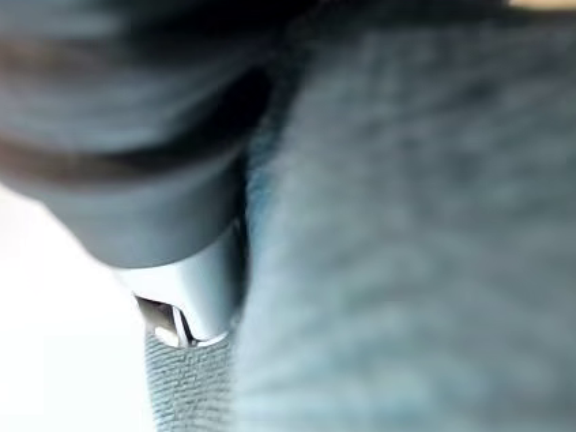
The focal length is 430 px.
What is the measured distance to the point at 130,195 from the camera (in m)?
0.067

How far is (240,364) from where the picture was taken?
77mm

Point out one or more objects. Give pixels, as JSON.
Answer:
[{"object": "cushion", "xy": [482, 275]}]

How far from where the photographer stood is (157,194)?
6.7 cm

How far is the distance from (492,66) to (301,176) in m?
0.031

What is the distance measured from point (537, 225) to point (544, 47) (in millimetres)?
24

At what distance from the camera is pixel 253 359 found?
0.238ft

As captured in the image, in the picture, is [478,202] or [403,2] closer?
[478,202]

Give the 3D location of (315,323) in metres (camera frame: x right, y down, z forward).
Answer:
(0.004, 0.015, 0.062)

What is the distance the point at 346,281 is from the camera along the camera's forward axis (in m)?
0.059

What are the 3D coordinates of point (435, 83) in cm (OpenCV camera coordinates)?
(2.1, -1.9, 6.0)

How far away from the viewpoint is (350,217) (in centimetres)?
6.1

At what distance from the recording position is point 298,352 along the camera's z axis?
63 millimetres

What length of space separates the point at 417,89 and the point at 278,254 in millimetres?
33

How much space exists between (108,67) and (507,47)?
0.051 m

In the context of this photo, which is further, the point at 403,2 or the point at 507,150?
the point at 403,2

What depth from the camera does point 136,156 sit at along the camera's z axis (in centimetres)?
6.4

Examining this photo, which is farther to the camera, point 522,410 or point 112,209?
point 112,209
